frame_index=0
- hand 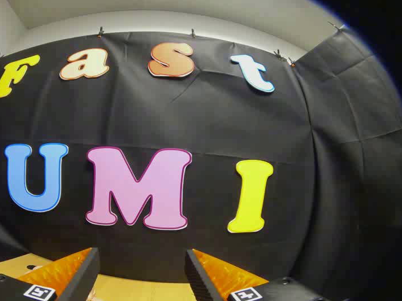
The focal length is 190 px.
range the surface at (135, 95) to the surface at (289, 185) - 77 cm
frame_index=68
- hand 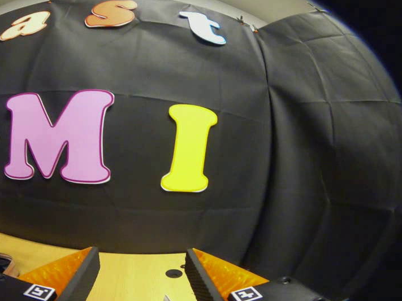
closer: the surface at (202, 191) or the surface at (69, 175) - The surface at (69, 175)
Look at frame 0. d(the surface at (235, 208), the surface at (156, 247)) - 33 cm
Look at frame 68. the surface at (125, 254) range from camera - 53 cm
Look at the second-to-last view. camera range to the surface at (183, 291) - 53 cm
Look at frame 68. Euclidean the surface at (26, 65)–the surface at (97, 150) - 47 cm
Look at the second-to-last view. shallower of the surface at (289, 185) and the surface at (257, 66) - The surface at (289, 185)
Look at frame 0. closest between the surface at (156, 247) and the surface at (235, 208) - The surface at (156, 247)
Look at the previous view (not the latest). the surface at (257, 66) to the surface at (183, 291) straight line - 130 cm
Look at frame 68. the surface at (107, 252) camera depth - 50 cm
